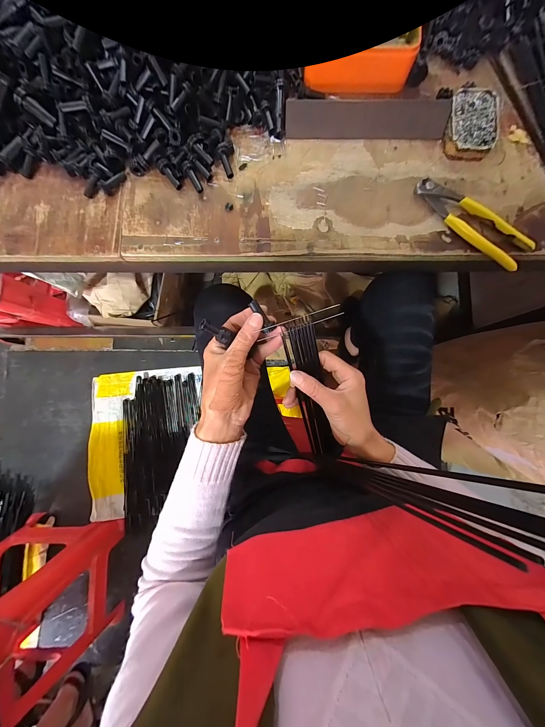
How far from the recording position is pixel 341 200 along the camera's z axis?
14.20 inches

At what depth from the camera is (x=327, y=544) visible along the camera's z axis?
22.1cm

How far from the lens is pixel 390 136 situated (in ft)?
1.200

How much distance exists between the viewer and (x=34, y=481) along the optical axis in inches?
39.91

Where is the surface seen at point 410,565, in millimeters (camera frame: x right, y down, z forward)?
(102, 149, 191)

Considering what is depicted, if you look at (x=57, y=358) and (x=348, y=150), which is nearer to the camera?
(x=348, y=150)

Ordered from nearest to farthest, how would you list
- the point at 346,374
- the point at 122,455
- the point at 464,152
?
the point at 346,374 → the point at 464,152 → the point at 122,455

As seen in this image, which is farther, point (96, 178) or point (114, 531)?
point (114, 531)

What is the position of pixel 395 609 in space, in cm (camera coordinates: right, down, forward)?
(8.1, 16.1, 16.9)

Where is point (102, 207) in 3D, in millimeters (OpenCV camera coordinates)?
(-237, -218, 361)

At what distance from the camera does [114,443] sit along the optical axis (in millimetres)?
1026

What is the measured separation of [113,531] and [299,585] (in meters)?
1.065

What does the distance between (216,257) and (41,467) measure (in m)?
1.182

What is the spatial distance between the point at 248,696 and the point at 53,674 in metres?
1.105

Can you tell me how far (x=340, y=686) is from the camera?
15.1 centimetres

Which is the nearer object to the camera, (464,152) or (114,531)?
(464,152)

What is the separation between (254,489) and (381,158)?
1.713 ft

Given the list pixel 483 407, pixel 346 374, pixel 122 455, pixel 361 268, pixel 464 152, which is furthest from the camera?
pixel 122 455

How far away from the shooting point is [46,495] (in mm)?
1011

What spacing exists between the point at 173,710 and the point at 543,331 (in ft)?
2.583

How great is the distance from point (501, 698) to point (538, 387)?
502mm

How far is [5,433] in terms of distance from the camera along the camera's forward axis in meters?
1.018

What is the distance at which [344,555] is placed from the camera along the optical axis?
209 mm
